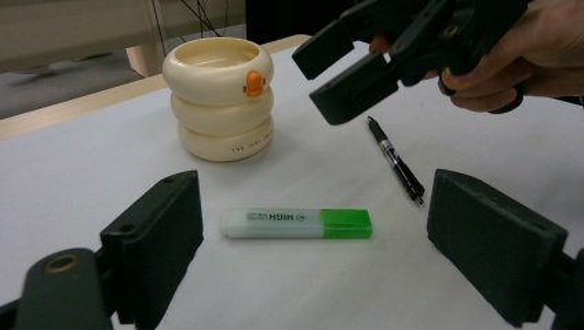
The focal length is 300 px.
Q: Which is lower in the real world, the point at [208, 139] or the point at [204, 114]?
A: Of the point at [208, 139] and the point at [204, 114], the point at [208, 139] is lower.
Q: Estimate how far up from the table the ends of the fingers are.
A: To bring its tips level with the table, the hand must descend 12.1 cm.
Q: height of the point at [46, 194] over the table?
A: Relative to the table, the height of the point at [46, 194] is 0.0 cm.
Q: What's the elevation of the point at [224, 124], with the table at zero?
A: Measured up from the table, the point at [224, 124] is at 5.0 cm.
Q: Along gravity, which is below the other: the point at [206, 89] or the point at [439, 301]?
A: Of the point at [206, 89] and the point at [439, 301], the point at [439, 301] is lower.
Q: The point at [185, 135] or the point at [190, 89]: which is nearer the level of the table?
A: The one that's lower is the point at [185, 135].
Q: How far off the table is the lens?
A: The camera is 19.9 cm above the table.
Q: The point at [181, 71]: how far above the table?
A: Measured up from the table, the point at [181, 71] is at 9.4 cm.
